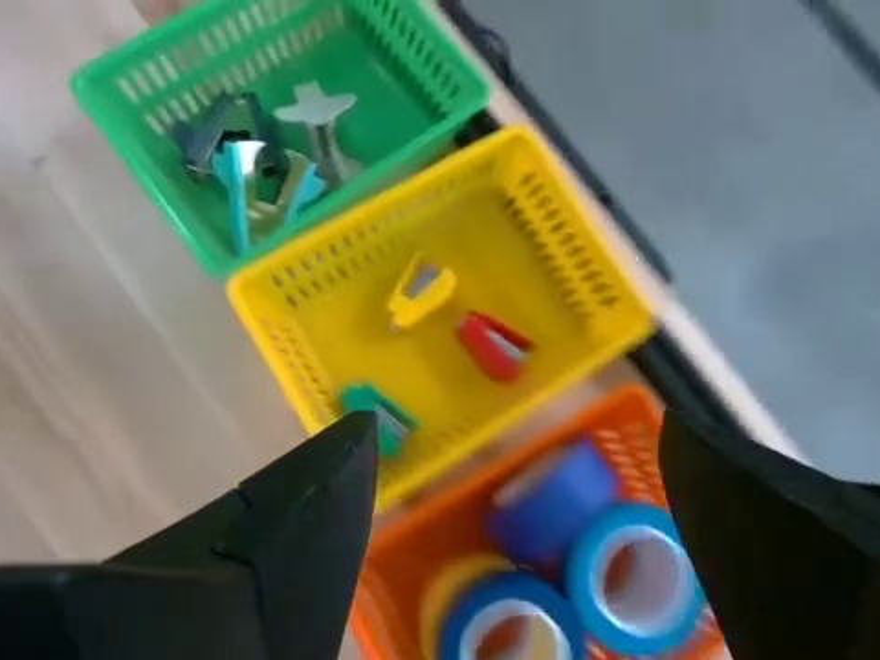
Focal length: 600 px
what's the forward distance to the yellow basket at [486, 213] from the fingertips along the gripper's pointing direction
Answer: Something like 225 mm.
The gripper should point straight at the yellow basket. How far must it move in each in-plane direction?
Answer: 3 mm left and 2 mm up, then it's aligned.
